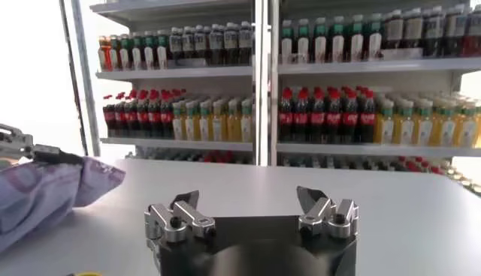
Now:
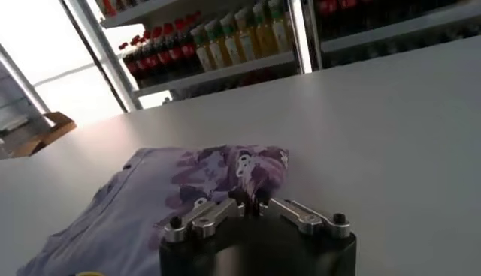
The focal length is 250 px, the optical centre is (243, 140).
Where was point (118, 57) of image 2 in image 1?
[96, 103]
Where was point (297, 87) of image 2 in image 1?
[245, 174]
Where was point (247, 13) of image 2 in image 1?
[223, 104]
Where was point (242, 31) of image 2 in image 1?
[216, 116]
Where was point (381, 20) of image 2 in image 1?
[323, 139]
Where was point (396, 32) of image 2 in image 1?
[332, 151]
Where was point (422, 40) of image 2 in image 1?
[352, 162]
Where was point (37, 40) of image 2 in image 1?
[20, 64]
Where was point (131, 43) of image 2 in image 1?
[116, 97]
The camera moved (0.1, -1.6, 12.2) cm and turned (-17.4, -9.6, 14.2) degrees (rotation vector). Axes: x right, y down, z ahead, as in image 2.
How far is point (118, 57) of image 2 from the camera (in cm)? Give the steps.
Same point in image 1: (96, 103)
Lens distortion: small
Corrected for the turn = (96, 103) rotated by (17.4, 9.6, -14.2) degrees = (126, 60)
Parallax in x = 126 − 118 = 8 px, too small to triangulate
Depth ≈ 205.0 cm
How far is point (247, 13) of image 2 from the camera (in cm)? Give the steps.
Same point in image 1: (223, 104)
Lens distortion: small
Corrected for the turn = (223, 104) rotated by (17.4, 9.6, -14.2) degrees = (246, 23)
Parallax in y = 23 − 13 = 10 px
Pixels from centre = 23 − 140 = -117 px
Depth = (focal length × move down − pixels from centre × move ahead) ÷ parallax = (250 × (-1.6) − (-117) × 12.2) ÷ 10 = (-400 − (-1427.4)) ÷ 10 = 1027.4 ÷ 10 = 102.7 cm
